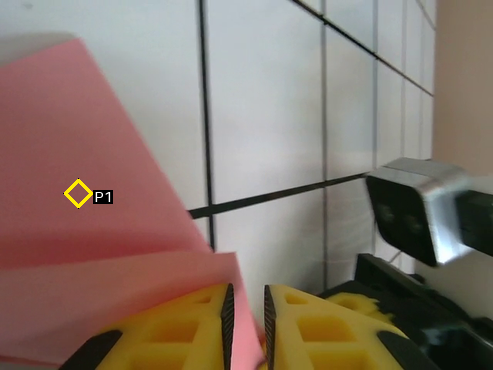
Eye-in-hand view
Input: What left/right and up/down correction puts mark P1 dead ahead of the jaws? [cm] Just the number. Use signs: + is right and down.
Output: (-4.6, -3.5)
